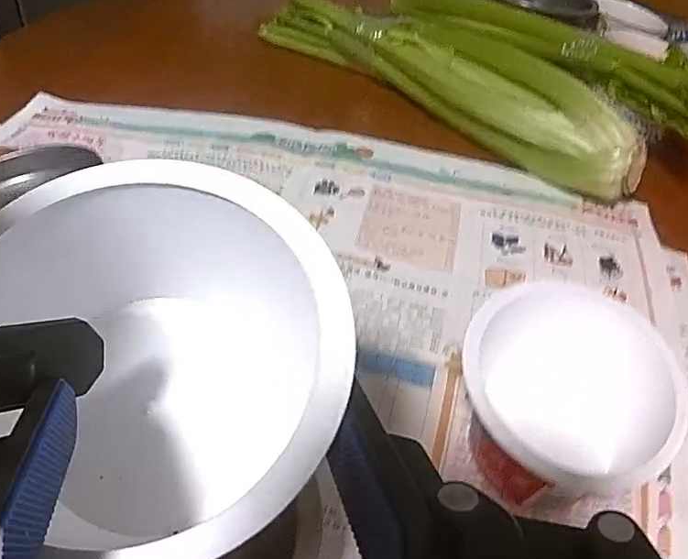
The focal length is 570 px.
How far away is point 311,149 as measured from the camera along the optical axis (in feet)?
1.336

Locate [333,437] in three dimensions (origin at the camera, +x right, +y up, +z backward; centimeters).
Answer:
(-0.1, -3.0, -10.6)

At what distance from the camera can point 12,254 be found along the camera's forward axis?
5.16 inches

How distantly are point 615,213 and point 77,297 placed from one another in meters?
0.368

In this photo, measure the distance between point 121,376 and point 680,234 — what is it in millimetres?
396

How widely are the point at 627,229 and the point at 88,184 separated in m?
0.359

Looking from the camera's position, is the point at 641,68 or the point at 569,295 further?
the point at 641,68

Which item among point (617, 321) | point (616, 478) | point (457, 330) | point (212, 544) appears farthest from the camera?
point (457, 330)

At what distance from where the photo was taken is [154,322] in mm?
161

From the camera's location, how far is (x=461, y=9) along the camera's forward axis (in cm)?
53.2

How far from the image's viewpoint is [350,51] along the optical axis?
0.494 meters

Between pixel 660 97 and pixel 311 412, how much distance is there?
0.402 metres

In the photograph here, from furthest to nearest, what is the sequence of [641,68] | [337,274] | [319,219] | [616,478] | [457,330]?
[641,68] → [319,219] → [457,330] → [616,478] → [337,274]

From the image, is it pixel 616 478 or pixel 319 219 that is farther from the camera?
pixel 319 219

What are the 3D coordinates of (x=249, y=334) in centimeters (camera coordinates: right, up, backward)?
(-2.6, -1.5, -15.6)

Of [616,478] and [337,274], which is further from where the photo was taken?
[616,478]

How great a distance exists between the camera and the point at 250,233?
5.53 inches

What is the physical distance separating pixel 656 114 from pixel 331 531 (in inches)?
15.11

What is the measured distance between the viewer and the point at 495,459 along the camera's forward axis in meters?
0.216

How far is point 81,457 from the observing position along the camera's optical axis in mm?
138

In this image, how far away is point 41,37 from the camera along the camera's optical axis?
579 mm

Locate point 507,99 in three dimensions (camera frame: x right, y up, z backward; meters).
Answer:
(0.128, 0.130, -0.397)

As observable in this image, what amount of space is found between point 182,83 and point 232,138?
12.1 centimetres
